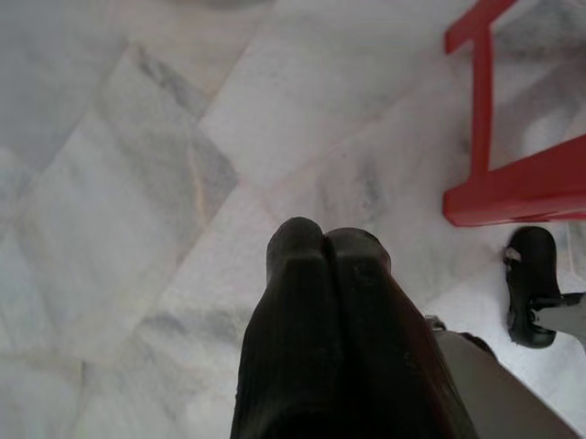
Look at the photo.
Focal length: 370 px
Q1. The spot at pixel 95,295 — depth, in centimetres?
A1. 70.4

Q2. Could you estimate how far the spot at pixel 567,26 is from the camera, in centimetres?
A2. 58.8

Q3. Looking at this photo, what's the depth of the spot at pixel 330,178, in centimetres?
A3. 64.1

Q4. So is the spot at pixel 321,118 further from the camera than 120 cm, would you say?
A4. Nope

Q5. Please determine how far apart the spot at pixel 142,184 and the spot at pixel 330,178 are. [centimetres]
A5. 34.5

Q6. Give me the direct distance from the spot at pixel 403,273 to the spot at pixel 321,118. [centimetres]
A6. 29.6

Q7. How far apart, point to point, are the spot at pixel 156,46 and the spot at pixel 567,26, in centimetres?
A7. 69.0

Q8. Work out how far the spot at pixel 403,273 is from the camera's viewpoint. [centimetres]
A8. 62.6

